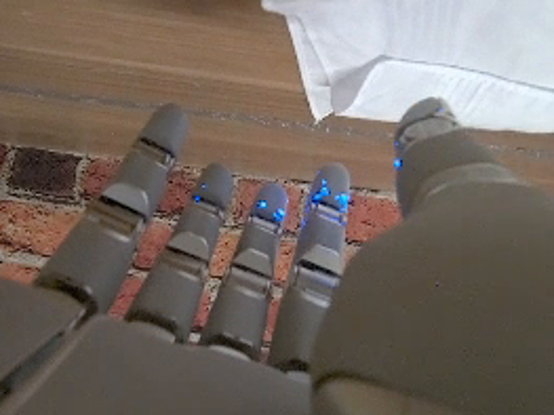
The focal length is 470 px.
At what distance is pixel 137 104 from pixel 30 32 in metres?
0.112

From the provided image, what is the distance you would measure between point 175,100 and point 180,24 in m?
0.118

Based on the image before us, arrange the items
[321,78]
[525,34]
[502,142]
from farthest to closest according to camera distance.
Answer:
[502,142], [321,78], [525,34]

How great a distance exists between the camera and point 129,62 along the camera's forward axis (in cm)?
28.4

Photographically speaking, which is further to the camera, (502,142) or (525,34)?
(502,142)

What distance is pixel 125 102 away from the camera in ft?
1.206

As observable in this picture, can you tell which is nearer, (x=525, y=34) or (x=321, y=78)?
(x=525, y=34)

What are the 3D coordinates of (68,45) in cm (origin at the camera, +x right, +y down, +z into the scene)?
(-12.0, -8.5, 27.2)

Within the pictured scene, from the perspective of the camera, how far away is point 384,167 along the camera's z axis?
1.608 feet

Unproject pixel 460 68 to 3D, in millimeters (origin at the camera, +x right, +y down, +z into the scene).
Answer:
(92, -64, 242)

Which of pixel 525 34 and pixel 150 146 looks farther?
pixel 525 34

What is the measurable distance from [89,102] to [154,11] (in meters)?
0.180

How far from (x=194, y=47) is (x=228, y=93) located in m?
0.066

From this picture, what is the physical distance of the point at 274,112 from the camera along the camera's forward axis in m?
0.352

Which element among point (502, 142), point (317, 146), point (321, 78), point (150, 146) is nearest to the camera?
point (150, 146)

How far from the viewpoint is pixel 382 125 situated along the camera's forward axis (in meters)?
0.353

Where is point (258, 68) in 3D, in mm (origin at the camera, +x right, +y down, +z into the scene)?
(-11, -73, 273)

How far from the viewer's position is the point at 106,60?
0.284 meters

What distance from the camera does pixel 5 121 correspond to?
1.560ft

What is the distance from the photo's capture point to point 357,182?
595 millimetres

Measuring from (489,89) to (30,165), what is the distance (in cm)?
54.9

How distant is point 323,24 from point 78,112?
27.8cm

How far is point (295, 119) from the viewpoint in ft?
1.189
